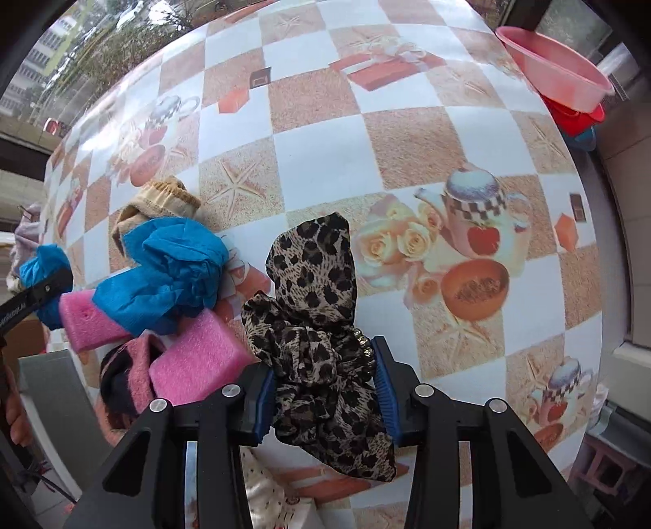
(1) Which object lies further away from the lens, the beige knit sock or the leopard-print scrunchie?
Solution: beige knit sock
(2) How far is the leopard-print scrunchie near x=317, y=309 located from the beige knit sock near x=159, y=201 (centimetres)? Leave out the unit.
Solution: 12.5
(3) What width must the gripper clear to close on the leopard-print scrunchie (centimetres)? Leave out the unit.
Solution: 4.3
